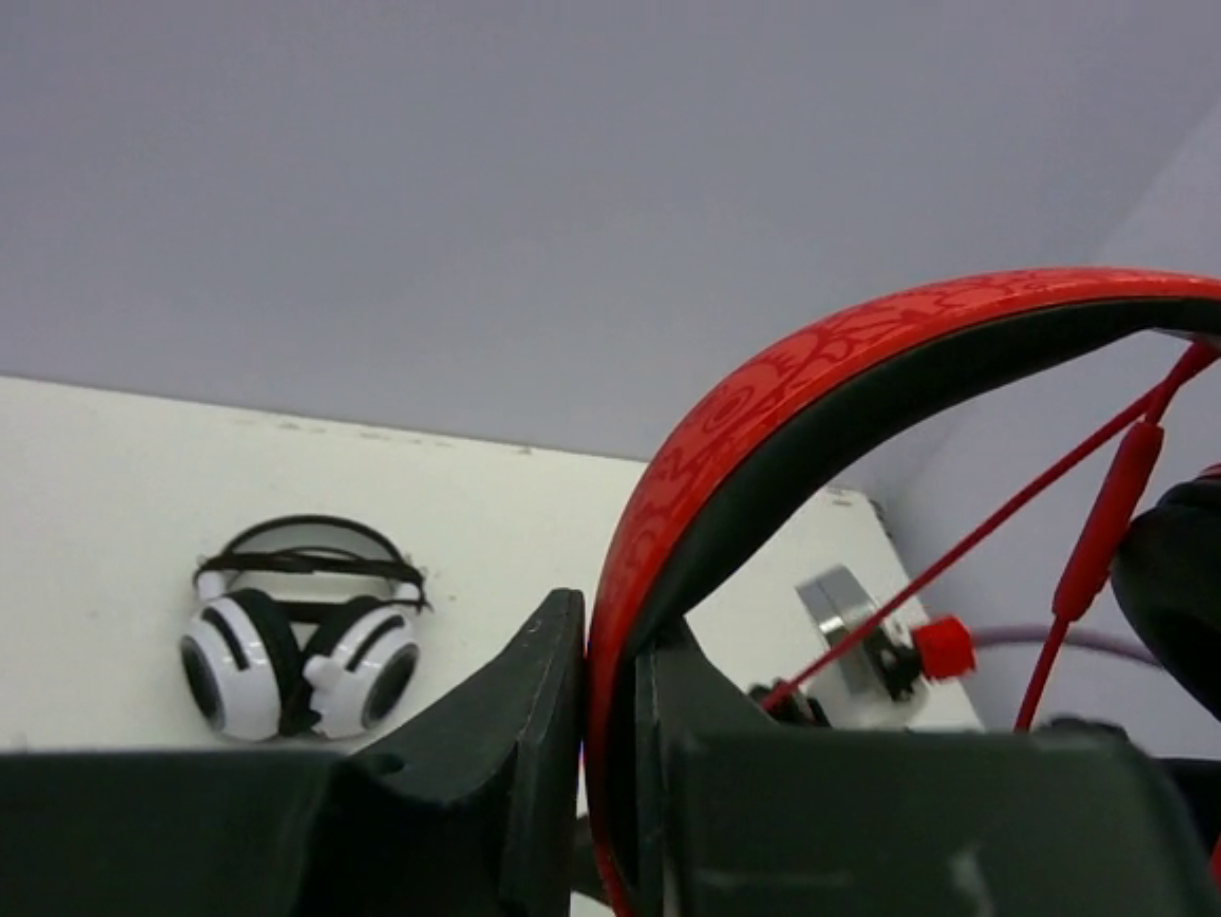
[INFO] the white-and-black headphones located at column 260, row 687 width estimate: 13.8 centimetres.
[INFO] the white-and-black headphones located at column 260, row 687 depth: 51.0 centimetres.
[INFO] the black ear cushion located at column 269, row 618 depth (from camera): 52.7 centimetres.
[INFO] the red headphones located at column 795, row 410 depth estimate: 10.7 centimetres.
